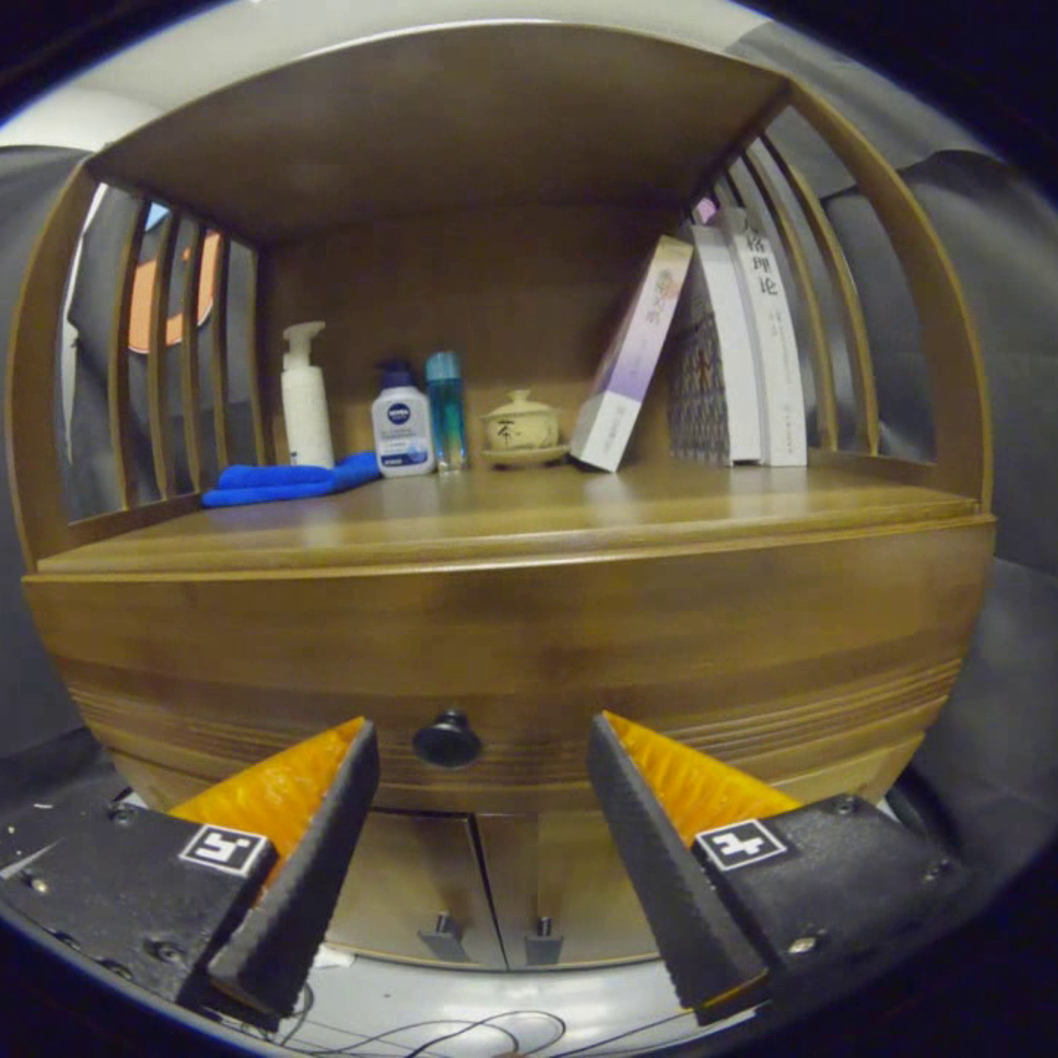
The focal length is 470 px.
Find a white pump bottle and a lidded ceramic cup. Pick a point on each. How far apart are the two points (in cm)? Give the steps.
White pump bottle: pixel (306, 397), depth ≈ 43.1 cm
Lidded ceramic cup: pixel (522, 426), depth ≈ 41.4 cm
Gap across the image ≈ 21.6 cm
Depth gap = 43.1 − 41.4 = 1.7 cm
Distance = √(gap across the image² + depth gap²) = √(21.6² + 1.7²) = 21.7 cm
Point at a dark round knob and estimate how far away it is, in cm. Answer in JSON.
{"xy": [447, 738], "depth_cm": 15.1}
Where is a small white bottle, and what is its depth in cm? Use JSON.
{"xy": [403, 422], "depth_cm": 46.2}
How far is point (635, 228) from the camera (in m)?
0.418
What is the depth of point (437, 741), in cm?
15.1
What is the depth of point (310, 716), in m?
0.177
